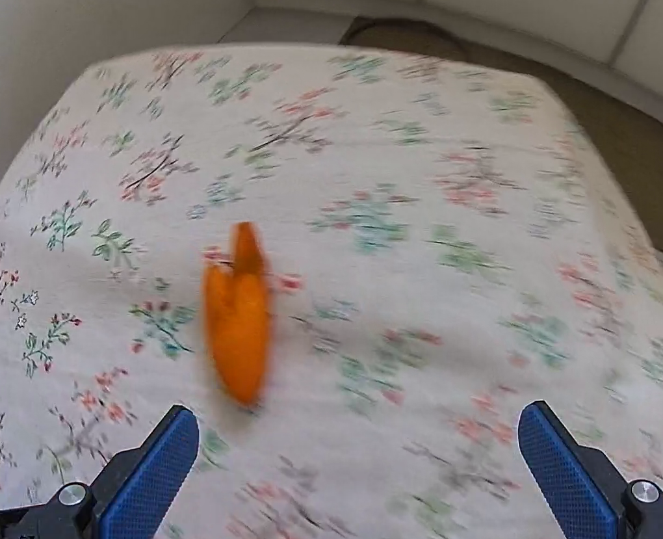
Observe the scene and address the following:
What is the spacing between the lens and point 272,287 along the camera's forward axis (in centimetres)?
20.1

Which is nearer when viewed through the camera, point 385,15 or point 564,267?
point 564,267

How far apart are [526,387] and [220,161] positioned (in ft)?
0.708

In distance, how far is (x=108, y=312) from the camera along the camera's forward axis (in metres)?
0.203

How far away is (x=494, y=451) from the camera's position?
167mm

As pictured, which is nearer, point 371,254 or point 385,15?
point 371,254

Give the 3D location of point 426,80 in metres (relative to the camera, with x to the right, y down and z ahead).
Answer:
(0.066, -0.139, 0.263)

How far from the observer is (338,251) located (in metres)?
0.209

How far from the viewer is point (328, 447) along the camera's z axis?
173 millimetres

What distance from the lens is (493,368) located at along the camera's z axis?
0.604ft

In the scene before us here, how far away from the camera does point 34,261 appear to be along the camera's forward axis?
0.218m

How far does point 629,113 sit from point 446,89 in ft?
2.316

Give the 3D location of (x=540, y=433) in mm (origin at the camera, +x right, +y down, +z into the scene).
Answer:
(54, 42, 87)

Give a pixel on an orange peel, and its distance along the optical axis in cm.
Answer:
(241, 325), 17.8 cm

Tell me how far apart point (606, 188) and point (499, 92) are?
135mm

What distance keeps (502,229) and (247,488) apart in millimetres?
195

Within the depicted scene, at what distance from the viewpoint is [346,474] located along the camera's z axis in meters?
0.167

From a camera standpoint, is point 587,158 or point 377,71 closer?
point 377,71
